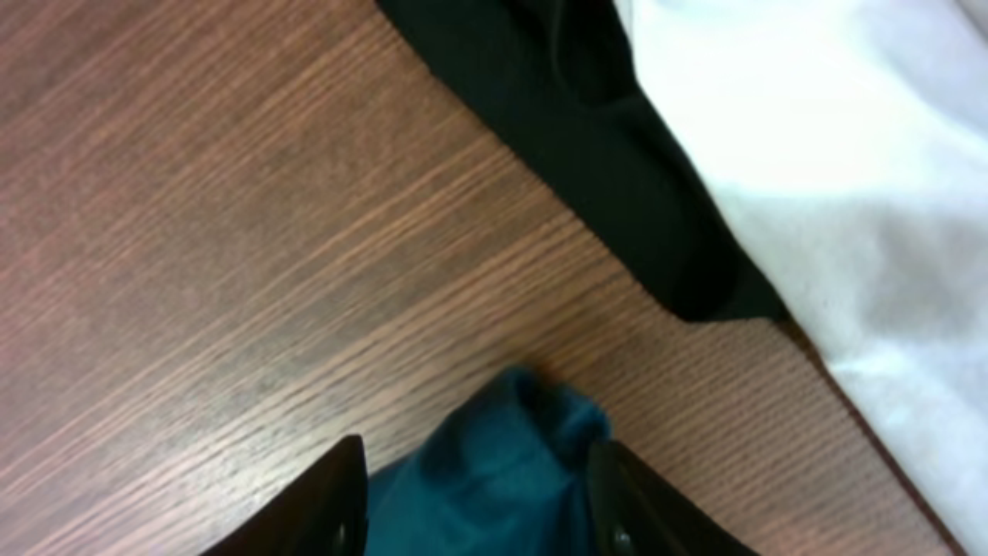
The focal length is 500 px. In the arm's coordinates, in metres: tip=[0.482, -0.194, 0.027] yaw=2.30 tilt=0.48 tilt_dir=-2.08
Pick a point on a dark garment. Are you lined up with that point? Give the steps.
Dark garment: at (530, 56)
Going straight down, the gripper lands at: (506, 426)
Error right in the picture ≈ 0.006 m
Error up in the picture ≈ 0.087 m
Picture right, in the arm's axes = (cos(yaw), sin(yaw)) = (cos(2.30), sin(2.30)) = (-0.666, 0.746)
Picture up, in the arm's axes = (-sin(yaw), cos(yaw)) = (-0.746, -0.666)
Move = error right × picture right + error up × picture up = 0.006 × (-0.666, 0.746) + 0.087 × (-0.746, -0.666) = (-0.069, -0.053) m
Target = tip + move = (0.482, -0.194) + (-0.069, -0.053) = (0.413, -0.247) m
Length of the move = √((-0.069)² + (-0.053)²) = 0.087 m
Lined up (within 0.02 m)? 0.087 ≥ 0.02, so no
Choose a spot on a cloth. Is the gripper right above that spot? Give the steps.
Cloth: at (818, 98)
Going straight down, the gripper lands at: (506, 426)
Error right in the picture ≈ 0.063 m
Error up in the picture ≈ 0.069 m
Picture right, in the arm's axes = (cos(yaw), sin(yaw)) = (cos(2.30), sin(2.30)) = (-0.666, 0.746)
Picture up, in the arm's axes = (-sin(yaw), cos(yaw)) = (-0.746, -0.666)
Move = error right × picture right + error up × picture up = 0.063 × (-0.666, 0.746) + 0.069 × (-0.746, -0.666) = (-0.093, 0.001) m
Target = tip + move = (0.482, -0.194) + (-0.093, 0.001) = (0.389, -0.193) m
Length of the move = √((-0.093)² + 0.001²) = 0.093 m
Lined up (within 0.02 m)? 0.093 ≥ 0.02, so no
